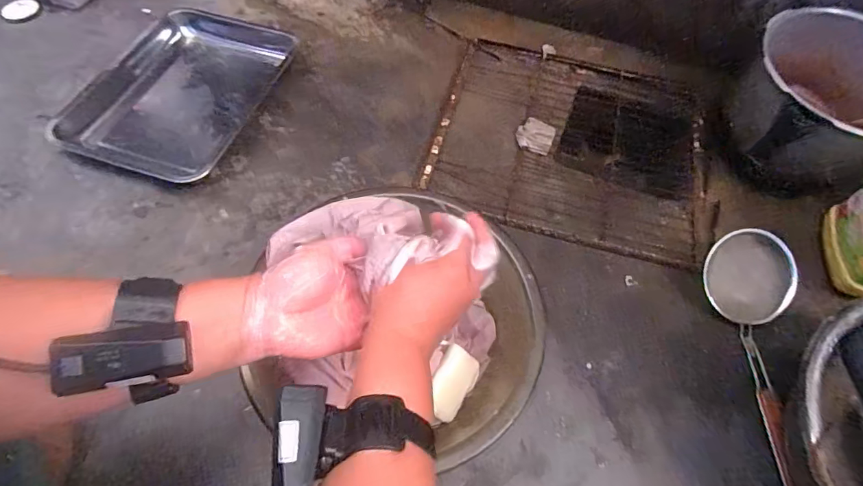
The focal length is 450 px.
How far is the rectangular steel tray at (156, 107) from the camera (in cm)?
79.7
